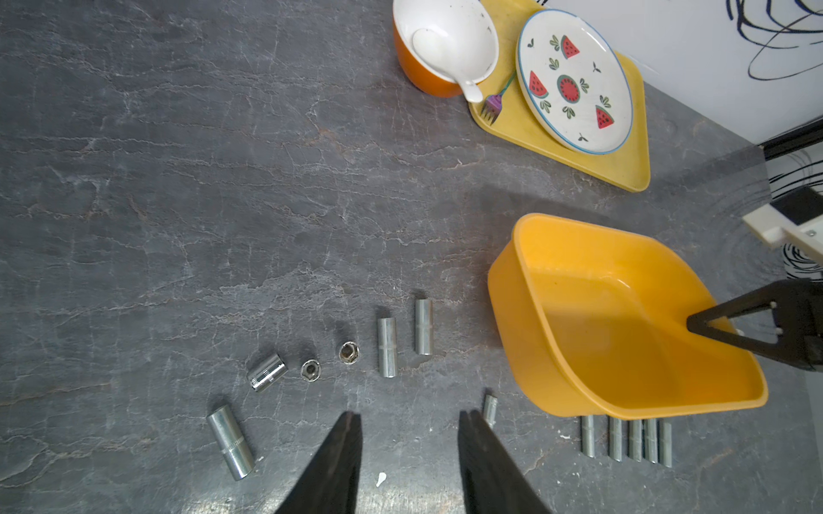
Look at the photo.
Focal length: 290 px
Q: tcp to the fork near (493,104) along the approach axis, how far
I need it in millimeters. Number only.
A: 334
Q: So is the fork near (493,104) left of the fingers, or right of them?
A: right
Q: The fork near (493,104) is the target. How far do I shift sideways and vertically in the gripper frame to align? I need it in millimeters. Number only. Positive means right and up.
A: (104, 89)
